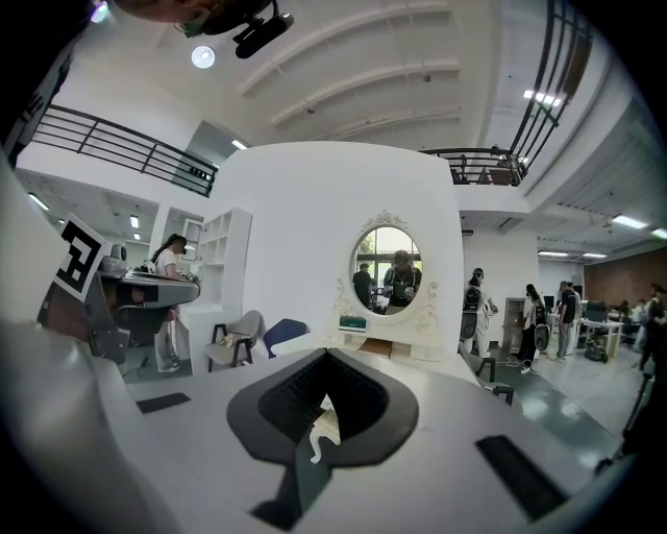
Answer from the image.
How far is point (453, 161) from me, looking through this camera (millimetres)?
2133 millimetres from the camera.

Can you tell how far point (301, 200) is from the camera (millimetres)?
Around 1312 millimetres.

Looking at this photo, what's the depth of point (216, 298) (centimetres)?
Close to 176.4 centimetres.

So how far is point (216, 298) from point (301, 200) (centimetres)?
Somewhere around 164.1 centimetres.

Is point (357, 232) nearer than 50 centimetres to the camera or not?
nope

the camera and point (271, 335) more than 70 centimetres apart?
yep

